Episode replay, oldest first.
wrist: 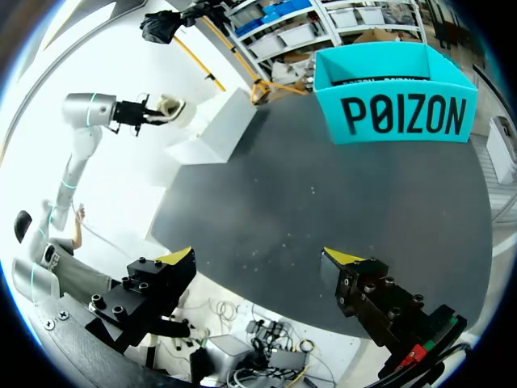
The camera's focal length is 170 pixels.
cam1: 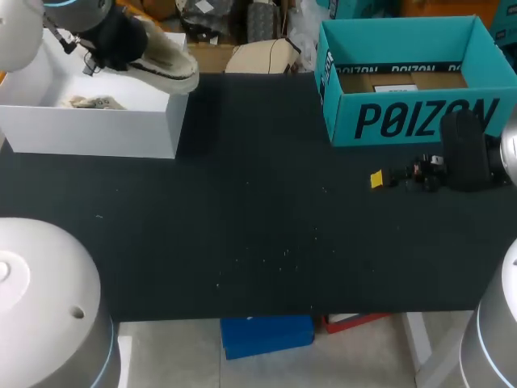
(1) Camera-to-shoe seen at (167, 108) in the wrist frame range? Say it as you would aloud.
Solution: forty-two centimetres
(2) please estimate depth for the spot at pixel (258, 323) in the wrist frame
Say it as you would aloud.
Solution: seventy-eight centimetres
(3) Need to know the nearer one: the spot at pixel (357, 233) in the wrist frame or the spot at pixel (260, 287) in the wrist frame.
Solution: the spot at pixel (357, 233) in the wrist frame
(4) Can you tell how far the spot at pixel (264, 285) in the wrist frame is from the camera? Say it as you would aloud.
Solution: thirty-one centimetres
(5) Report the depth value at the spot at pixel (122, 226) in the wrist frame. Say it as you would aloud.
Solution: one hundred twenty-three centimetres
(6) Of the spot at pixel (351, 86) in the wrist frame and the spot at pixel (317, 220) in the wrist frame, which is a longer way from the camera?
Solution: the spot at pixel (317, 220) in the wrist frame
